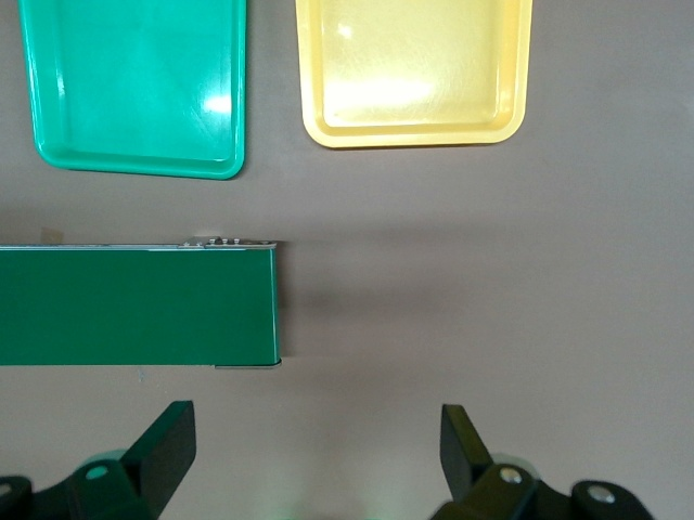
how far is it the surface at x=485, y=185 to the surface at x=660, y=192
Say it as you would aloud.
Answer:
two hundred thirty-four millimetres
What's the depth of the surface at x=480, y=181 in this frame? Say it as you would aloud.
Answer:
five hundred forty-one millimetres
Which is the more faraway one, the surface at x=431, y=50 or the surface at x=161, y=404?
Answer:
the surface at x=161, y=404
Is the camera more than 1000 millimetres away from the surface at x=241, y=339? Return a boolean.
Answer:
false
